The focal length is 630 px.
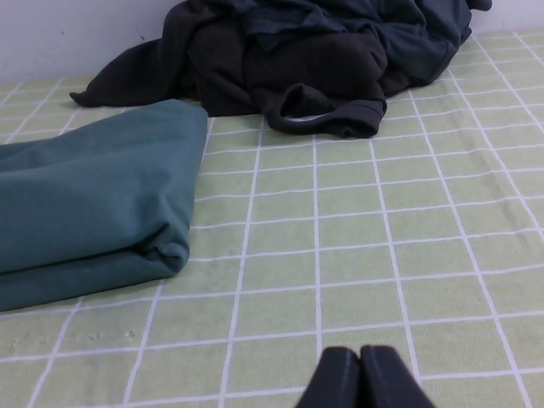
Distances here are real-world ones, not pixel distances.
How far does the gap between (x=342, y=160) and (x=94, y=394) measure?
0.26m

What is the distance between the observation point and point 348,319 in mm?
332

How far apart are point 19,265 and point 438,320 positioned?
0.24 m

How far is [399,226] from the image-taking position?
40.0 cm

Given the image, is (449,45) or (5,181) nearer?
(5,181)

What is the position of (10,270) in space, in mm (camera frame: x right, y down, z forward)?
(-148, 38, 378)

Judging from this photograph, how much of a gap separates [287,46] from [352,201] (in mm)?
191

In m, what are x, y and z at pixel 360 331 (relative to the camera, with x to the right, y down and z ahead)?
(0.045, 0.066, 0.321)

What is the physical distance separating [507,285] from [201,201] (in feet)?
0.75

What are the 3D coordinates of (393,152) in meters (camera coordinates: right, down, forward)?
(0.095, -0.041, 0.490)

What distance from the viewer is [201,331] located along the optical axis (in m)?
0.34

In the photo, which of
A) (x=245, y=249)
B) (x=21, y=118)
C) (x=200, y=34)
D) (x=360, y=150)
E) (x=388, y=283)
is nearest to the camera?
(x=388, y=283)

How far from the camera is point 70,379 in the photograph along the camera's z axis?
32.8cm

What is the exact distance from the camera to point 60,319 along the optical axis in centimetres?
37.1

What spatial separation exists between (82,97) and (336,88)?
0.28 m

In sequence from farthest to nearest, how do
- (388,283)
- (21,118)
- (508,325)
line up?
(21,118) → (388,283) → (508,325)

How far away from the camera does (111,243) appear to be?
373 millimetres

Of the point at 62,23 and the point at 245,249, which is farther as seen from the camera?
the point at 62,23

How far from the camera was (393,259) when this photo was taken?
37.1 cm

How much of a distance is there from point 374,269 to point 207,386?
119 millimetres

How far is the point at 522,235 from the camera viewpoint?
372mm

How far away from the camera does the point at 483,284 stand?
33.7 centimetres

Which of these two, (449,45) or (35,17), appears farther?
(35,17)
